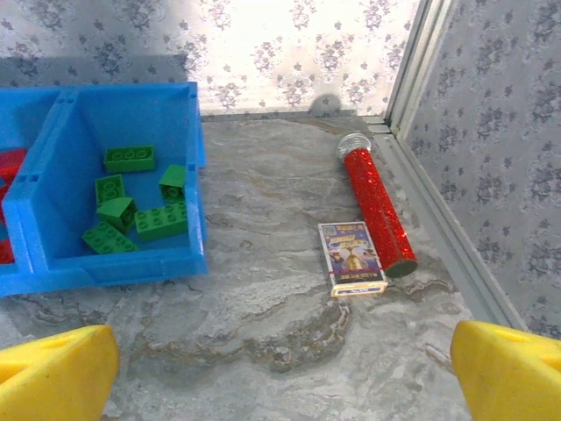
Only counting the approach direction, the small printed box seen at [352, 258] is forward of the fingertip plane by 0.255 metres.
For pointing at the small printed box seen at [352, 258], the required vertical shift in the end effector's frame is down.
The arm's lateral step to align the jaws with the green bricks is 0.180 metres left.
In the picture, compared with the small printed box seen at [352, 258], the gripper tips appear lower.
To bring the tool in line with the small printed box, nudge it right.
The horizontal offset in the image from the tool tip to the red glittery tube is 0.115 metres right.
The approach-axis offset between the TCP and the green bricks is 0.305 metres.
